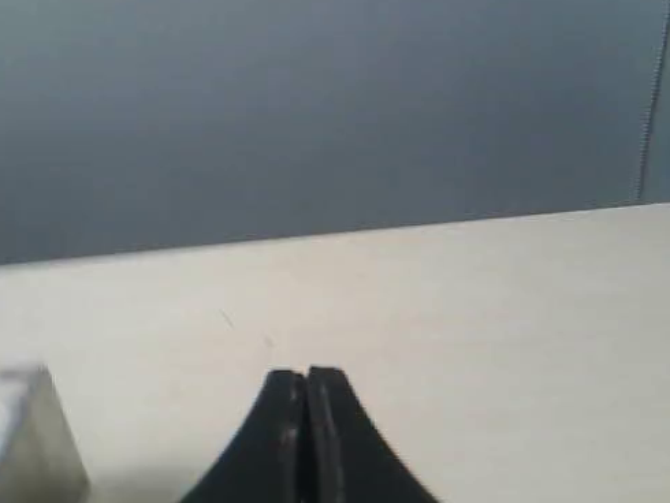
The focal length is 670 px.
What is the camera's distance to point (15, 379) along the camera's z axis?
37.8 cm

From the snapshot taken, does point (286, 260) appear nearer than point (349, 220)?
Yes

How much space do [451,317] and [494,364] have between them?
0.217 ft

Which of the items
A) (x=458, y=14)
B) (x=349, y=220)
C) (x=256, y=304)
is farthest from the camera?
(x=349, y=220)

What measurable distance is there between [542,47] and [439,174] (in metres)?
0.198

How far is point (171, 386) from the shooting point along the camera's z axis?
501 mm

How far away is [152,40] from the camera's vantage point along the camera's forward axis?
83.2 centimetres

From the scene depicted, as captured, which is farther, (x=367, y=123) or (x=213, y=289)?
(x=367, y=123)

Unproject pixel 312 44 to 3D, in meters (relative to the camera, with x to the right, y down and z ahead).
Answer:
(-0.028, -0.256, 0.826)

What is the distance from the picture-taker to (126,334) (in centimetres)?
57.4

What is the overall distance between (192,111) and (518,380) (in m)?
0.582

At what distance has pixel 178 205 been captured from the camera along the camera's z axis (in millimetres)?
940

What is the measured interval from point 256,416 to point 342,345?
16.74 inches

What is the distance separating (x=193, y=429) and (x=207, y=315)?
0.146 m

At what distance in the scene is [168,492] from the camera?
408mm

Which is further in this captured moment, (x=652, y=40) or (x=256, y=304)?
(x=652, y=40)

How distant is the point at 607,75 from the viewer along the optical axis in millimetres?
840

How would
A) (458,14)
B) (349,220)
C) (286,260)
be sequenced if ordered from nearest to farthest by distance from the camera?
1. (286,260)
2. (458,14)
3. (349,220)

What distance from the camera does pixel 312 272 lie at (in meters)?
0.628

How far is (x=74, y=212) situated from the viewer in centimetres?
95.7

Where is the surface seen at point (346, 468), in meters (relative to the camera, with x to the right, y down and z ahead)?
(0.001, 0.027, 0.084)

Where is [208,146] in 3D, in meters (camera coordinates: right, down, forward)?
(-0.170, -0.140, 0.895)

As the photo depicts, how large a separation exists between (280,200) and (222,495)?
857 mm
